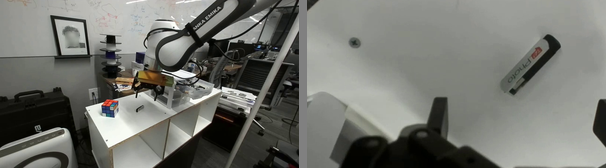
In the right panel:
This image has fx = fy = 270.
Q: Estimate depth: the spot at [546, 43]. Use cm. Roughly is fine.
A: 21
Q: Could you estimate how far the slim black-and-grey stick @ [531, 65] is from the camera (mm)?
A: 210
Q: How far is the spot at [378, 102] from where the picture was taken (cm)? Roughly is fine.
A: 23
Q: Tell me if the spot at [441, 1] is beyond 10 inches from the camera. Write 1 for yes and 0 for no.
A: 0
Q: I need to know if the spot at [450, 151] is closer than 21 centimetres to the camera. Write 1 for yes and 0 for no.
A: 1
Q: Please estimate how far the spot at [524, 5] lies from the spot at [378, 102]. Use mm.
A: 137
